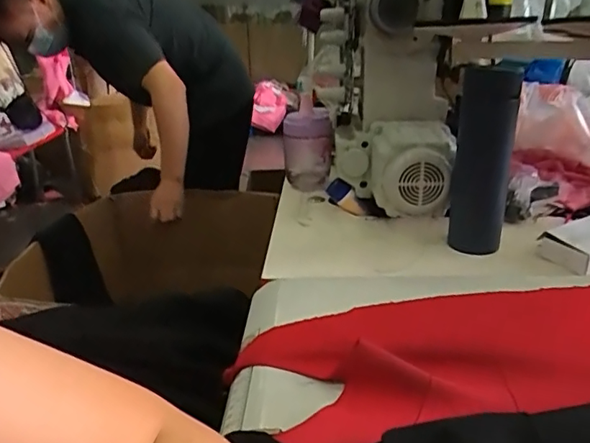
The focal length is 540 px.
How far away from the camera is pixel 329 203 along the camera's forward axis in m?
0.846

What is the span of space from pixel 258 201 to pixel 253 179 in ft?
2.474

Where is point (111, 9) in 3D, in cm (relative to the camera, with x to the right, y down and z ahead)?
(-50.8, -58.5, 148.5)

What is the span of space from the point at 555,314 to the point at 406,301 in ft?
0.524

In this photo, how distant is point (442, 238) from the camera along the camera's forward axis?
2.355 feet

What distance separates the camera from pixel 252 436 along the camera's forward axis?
373mm

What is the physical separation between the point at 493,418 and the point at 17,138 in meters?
2.534

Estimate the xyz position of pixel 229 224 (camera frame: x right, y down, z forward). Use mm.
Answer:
(-184, 9, 1518)

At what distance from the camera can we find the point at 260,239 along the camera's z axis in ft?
4.891

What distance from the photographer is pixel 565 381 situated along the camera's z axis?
1.377 ft

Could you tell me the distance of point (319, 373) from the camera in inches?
17.27

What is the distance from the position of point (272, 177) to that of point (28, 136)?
3.884 feet

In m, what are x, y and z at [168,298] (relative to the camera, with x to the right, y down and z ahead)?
(-0.215, 0.132, 0.914)

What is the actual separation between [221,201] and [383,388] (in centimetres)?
115.6

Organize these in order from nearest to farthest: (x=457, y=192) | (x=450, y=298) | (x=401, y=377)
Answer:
(x=401, y=377) → (x=450, y=298) → (x=457, y=192)

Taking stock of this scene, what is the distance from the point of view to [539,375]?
427 millimetres

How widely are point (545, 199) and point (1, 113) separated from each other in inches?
91.38

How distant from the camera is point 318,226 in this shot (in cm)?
78.3

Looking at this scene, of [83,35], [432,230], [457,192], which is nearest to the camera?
[432,230]

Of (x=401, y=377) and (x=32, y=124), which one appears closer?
(x=401, y=377)

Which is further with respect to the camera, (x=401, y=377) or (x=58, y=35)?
(x=58, y=35)

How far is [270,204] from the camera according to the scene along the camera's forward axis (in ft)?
4.793
